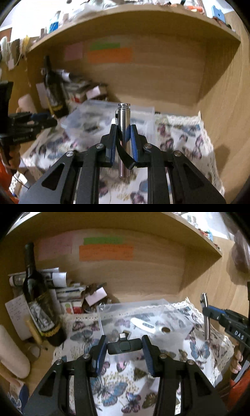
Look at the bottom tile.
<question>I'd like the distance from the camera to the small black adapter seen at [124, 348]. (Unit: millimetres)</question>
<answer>roughly 111 millimetres</answer>
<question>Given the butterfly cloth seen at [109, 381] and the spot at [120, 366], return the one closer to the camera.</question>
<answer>the butterfly cloth seen at [109, 381]</answer>
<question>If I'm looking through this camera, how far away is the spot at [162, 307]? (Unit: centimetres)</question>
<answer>roughly 37 centimetres</answer>
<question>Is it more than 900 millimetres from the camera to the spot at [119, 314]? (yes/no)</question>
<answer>no</answer>
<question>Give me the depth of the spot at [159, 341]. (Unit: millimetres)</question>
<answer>roughly 276 millimetres</answer>
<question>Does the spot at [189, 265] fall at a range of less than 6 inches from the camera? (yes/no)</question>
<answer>no</answer>
